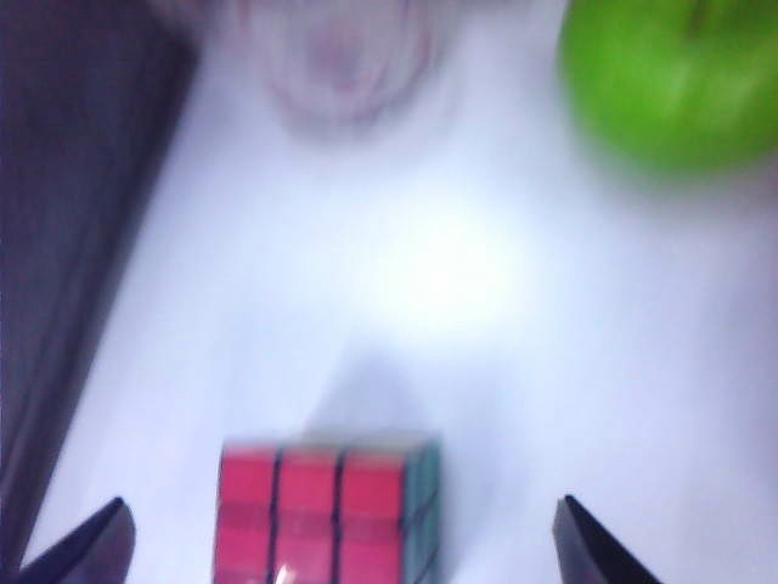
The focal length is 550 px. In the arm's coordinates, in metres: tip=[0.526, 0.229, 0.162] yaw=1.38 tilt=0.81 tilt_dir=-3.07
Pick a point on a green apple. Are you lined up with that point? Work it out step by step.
Green apple: pixel (671, 79)
Going straight down, the gripper lands at: (455, 458)
Error right in the image ≈ 0.069 m
Error up in the image ≈ 0.104 m
Image right, in the arm's axes = (cos(yaw), sin(yaw)) = (cos(1.38), sin(1.38)) = (0.190, 0.982)
Image up, in the arm's axes = (-sin(yaw), cos(yaw)) = (-0.982, 0.190)
Move = error right * image right + error up * image up = 0.069 * (0.190, 0.982) + 0.104 * (-0.982, 0.190) = (-0.089, 0.088) m
Target = tip + move = (0.526, 0.229) + (-0.089, 0.088) = (0.437, 0.317) m
Length of the move = sqrt((-0.089)^2 + 0.088^2) = 0.125 m
Lined up (within 0.02 m)? 0.125 >= 0.02, so no
